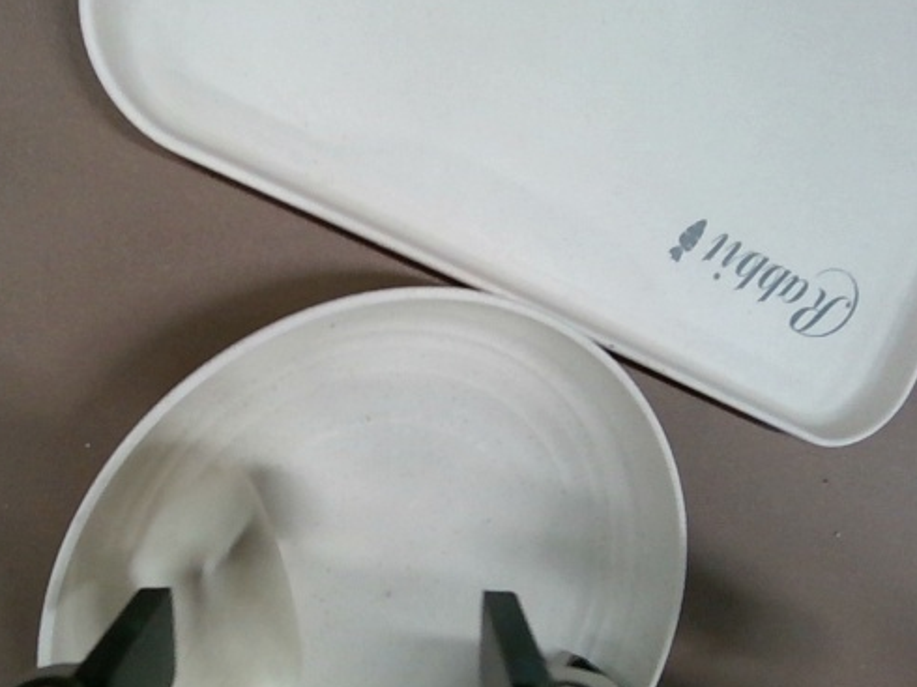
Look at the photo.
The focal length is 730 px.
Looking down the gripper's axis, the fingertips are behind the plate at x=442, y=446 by 0.064 metres.
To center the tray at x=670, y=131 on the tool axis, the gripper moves 0.104 metres to the right and 0.132 metres up.
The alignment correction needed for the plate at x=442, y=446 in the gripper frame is 0.032 metres to the right and 0.035 metres up.
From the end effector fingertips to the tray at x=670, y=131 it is 0.183 metres.
